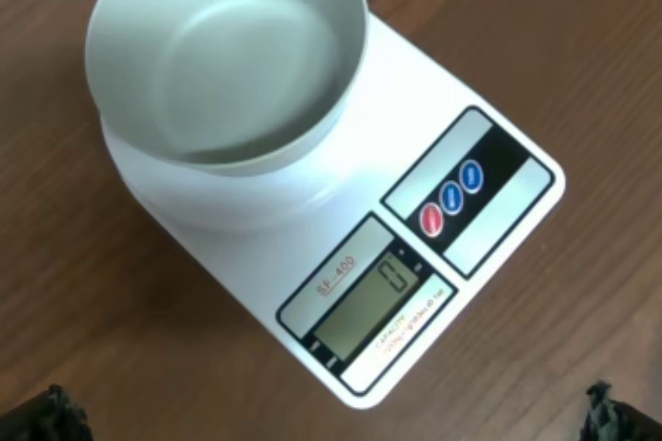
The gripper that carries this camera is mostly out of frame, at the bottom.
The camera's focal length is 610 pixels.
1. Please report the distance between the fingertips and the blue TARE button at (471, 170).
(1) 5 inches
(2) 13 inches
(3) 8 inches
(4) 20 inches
(3)
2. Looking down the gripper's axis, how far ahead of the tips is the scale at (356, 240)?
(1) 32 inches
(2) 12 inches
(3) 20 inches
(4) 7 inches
(4)
